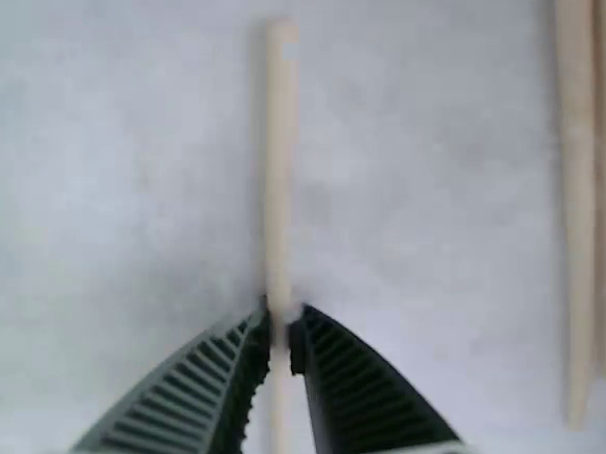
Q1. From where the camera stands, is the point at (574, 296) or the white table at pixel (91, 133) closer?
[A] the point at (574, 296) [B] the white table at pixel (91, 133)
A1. [B] the white table at pixel (91, 133)

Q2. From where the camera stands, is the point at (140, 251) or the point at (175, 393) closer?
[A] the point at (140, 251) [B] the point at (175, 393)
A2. [B] the point at (175, 393)

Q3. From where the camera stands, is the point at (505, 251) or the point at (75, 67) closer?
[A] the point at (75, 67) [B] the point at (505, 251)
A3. [A] the point at (75, 67)

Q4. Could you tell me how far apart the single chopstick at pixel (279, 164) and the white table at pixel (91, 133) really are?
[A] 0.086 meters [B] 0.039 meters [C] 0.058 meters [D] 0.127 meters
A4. [B] 0.039 meters

